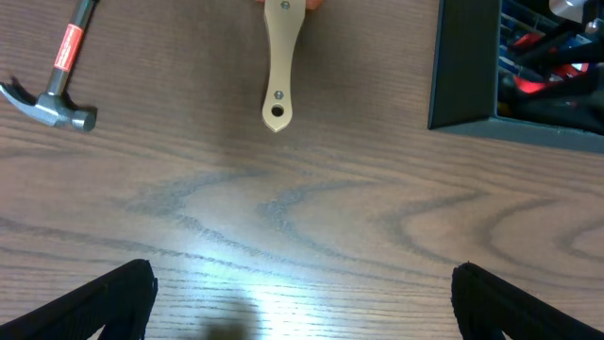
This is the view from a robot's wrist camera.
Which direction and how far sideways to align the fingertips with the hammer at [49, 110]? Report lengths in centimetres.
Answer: Left: 19.1 centimetres
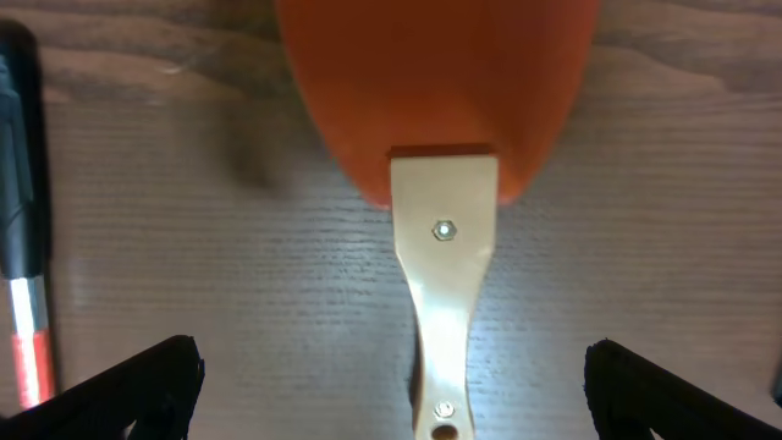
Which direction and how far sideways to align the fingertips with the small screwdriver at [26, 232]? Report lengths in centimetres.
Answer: Left: 13.1 centimetres
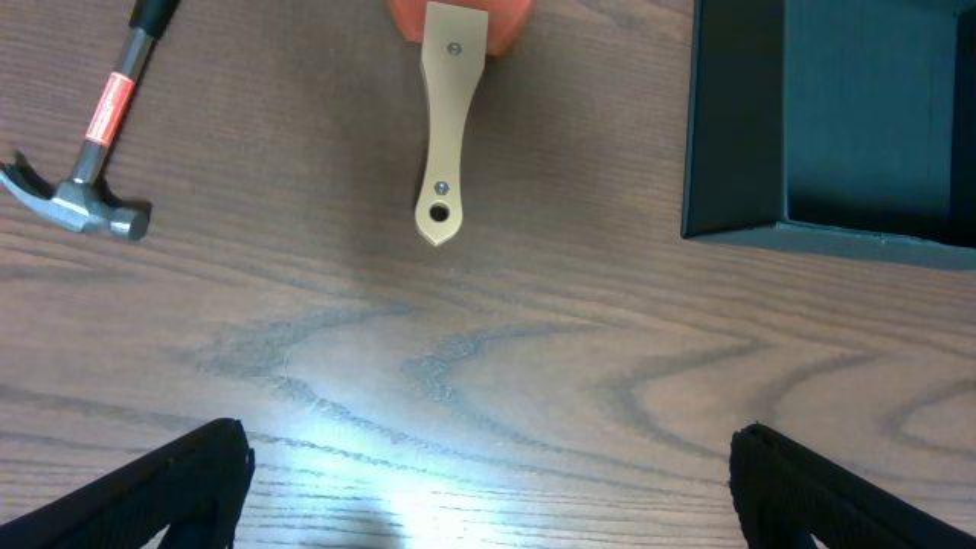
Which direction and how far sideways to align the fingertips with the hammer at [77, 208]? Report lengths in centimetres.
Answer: Left: 19.5 centimetres
